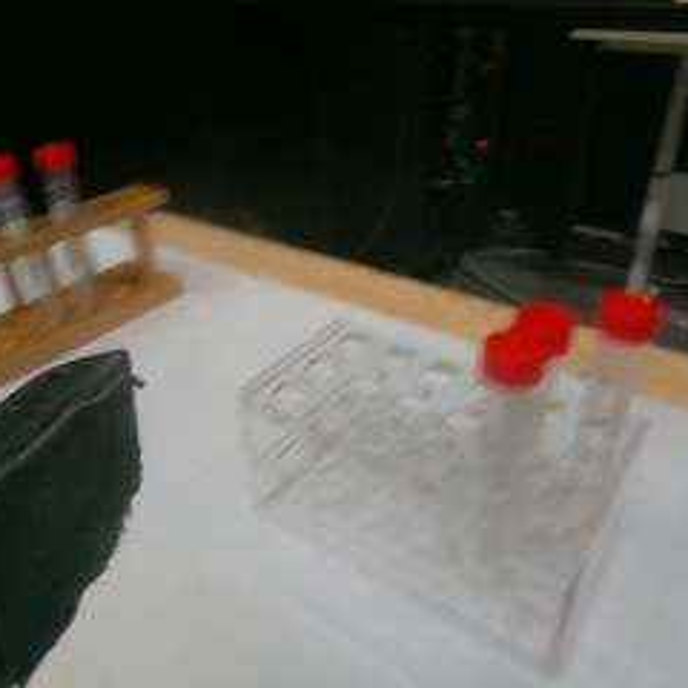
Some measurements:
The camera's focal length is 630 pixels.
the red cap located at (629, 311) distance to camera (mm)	214
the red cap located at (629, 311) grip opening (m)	0.020
